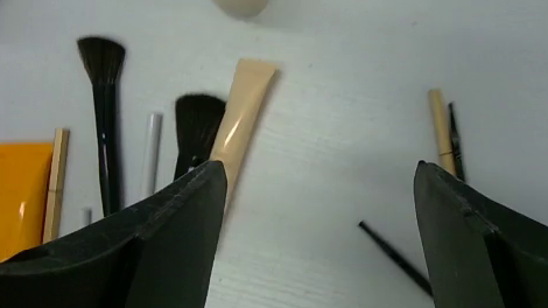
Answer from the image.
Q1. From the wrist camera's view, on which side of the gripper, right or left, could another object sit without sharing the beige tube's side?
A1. Right.

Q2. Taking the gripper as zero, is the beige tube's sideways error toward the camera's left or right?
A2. Left.

